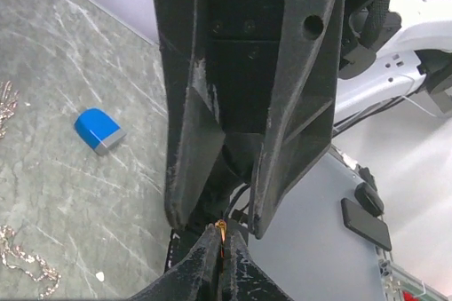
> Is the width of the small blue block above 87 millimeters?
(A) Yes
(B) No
(B)
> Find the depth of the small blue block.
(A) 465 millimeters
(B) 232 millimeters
(A)
